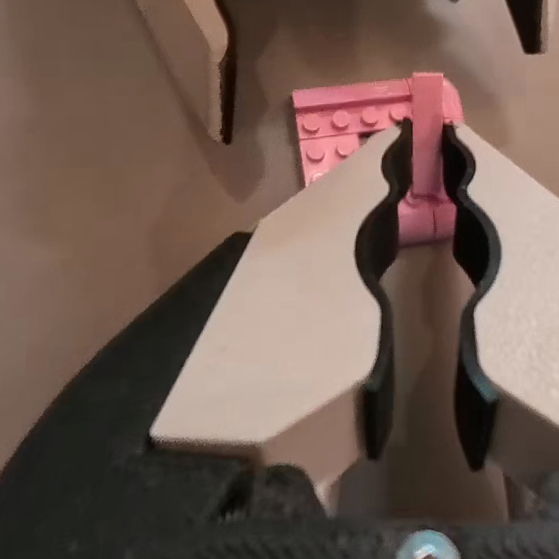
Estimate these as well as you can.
Which is further off, the spot at pixel (292, 93) or the spot at pixel (214, 558)?
spot at pixel (292, 93)
For the log: distance between the spot at pixel (214, 558) and the spot at pixel (144, 455)? Use cm. Leave out the unit.
1.8
Camera-to-spot at pixel (241, 449) range? Use cm. Leave out the unit.
7.1
